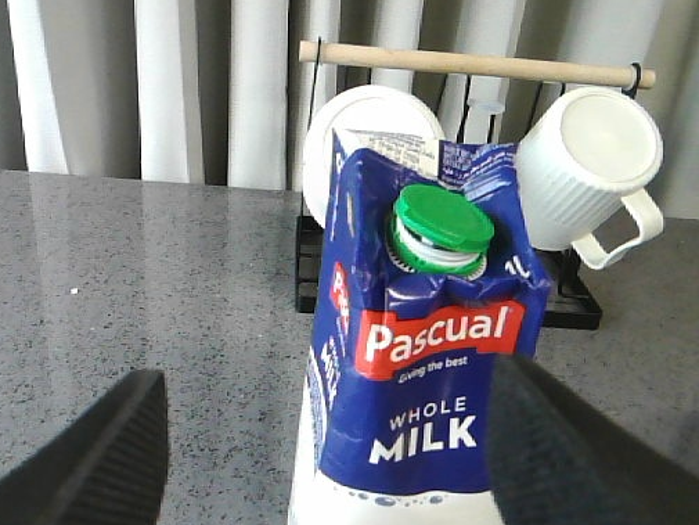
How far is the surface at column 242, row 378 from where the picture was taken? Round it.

around 17in

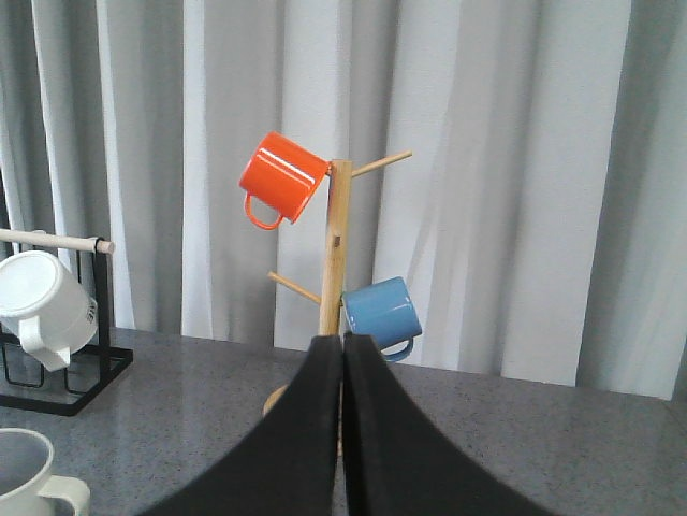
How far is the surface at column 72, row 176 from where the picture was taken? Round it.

around 30in

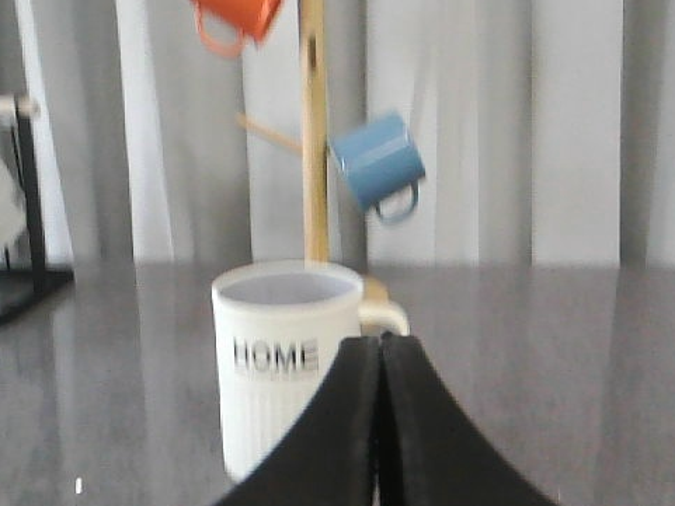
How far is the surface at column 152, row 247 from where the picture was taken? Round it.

around 32in

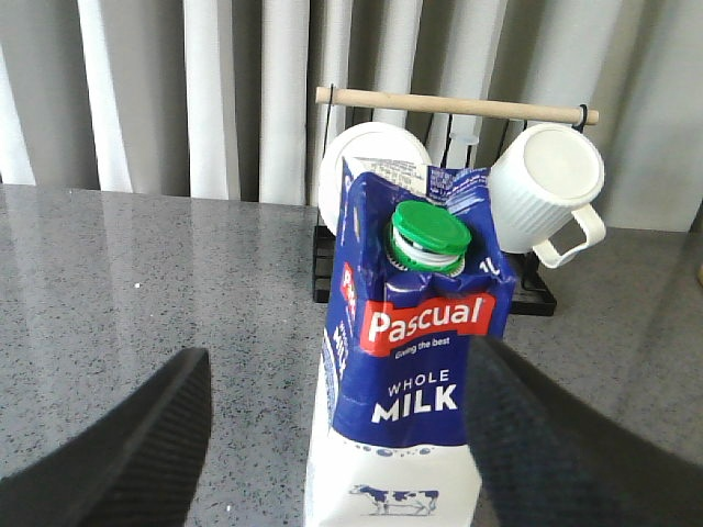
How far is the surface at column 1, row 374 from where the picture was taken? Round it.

around 15in

